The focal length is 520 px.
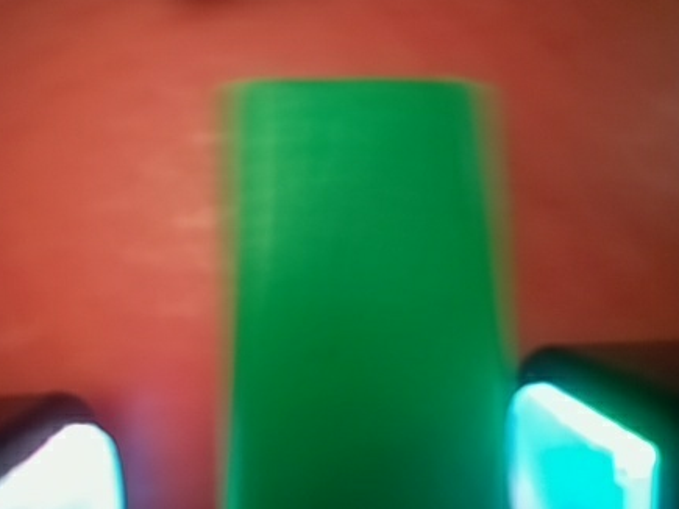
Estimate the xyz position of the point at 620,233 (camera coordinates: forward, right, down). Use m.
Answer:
(0.078, 0.042, -0.003)

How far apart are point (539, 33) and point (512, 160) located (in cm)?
2.1

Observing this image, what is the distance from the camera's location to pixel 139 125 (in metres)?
0.07

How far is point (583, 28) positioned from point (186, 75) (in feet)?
0.20

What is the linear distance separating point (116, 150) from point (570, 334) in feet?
0.23

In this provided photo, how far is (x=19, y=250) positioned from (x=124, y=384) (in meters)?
0.03

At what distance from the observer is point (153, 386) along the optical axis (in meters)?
0.07

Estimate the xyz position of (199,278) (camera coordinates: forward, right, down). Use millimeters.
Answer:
(73, -20, 3)

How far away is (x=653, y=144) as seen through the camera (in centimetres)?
8.0

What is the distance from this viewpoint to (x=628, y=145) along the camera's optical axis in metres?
0.08

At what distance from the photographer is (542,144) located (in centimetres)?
7.8

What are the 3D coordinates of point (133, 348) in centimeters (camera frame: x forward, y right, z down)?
(7.1, -2.9, 1.3)

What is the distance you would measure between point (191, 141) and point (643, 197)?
6.9 cm

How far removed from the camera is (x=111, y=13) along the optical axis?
7.4cm

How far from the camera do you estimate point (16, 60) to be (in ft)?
0.24

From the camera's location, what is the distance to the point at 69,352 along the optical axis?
70 millimetres

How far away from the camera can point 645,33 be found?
0.08 m

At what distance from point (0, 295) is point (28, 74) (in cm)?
3.3
